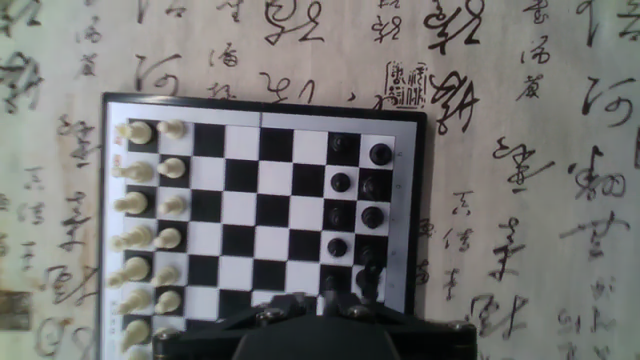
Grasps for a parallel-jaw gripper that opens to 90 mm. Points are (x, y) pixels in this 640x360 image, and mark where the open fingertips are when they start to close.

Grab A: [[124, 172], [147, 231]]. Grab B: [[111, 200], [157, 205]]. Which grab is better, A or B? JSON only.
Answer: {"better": "B", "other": "blocked"}

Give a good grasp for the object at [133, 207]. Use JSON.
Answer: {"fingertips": [[109, 202], [160, 204]]}

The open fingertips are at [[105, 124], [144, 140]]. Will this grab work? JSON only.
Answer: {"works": false, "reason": "slips"}

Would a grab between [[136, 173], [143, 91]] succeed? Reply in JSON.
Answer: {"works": false, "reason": "blocked"}

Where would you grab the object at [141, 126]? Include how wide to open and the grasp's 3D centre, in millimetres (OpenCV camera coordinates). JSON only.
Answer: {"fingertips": [[133, 111], [139, 153]], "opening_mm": 28, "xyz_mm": [-126, -29, 306]}

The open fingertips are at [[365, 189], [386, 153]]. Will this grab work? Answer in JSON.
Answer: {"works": false, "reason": "misses"}

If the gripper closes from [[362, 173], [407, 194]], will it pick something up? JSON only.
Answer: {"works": false, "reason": "misses"}

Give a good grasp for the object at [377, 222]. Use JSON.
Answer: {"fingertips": [[330, 215], [413, 217]]}

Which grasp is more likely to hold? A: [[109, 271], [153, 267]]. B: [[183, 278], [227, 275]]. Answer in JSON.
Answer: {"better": "A", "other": "misses"}

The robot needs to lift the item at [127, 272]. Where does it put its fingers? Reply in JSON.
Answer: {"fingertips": [[109, 268], [152, 273]]}

